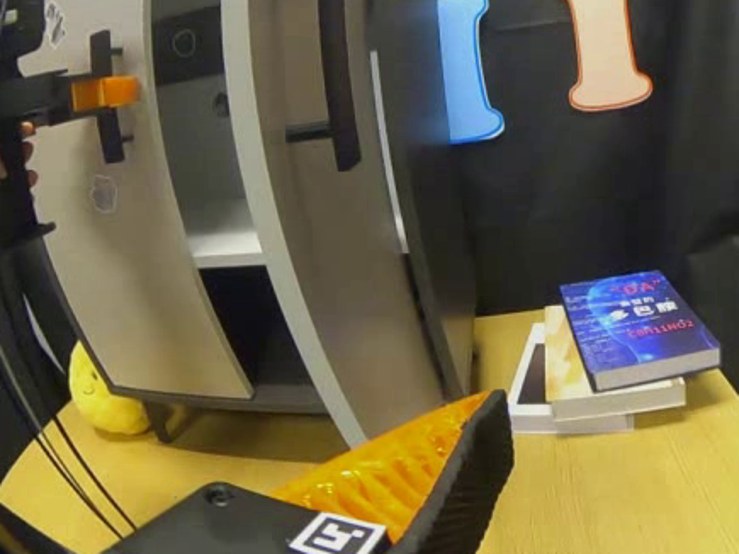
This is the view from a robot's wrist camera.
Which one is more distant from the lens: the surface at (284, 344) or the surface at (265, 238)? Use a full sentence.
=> From the camera's viewpoint, the farther of the surface at (284, 344) and the surface at (265, 238) is the surface at (284, 344).
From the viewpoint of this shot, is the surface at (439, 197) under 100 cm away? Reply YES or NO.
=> YES
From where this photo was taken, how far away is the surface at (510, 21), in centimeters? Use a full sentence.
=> Seen from the camera, the surface at (510, 21) lies at a depth of 89.9 cm.
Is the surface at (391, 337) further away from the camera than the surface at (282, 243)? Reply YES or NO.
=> YES
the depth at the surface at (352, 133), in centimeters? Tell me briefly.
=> The depth of the surface at (352, 133) is 27.8 cm.
